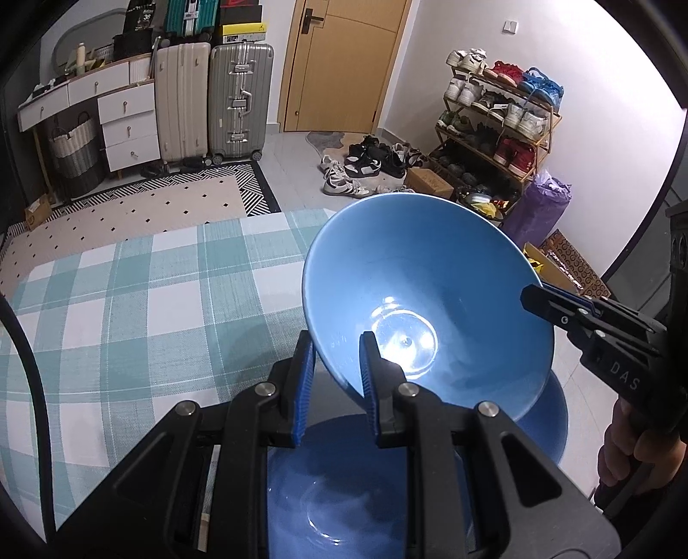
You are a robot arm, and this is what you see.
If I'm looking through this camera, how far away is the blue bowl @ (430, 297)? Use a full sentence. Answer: Along the camera's viewing axis, the blue bowl @ (430, 297) is 22.9cm out.
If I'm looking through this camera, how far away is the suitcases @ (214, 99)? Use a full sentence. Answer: Along the camera's viewing axis, the suitcases @ (214, 99) is 130.9cm out.
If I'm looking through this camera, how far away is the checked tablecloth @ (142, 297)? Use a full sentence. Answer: Along the camera's viewing axis, the checked tablecloth @ (142, 297) is 32.7cm out.
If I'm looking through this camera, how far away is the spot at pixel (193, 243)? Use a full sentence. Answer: Along the camera's viewing axis, the spot at pixel (193, 243) is 42.2cm out.
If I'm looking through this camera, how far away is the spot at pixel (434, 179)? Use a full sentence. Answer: Along the camera's viewing axis, the spot at pixel (434, 179) is 165.5cm out.
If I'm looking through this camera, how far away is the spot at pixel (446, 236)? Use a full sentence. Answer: Along the camera's viewing axis, the spot at pixel (446, 236) is 22.3cm out.
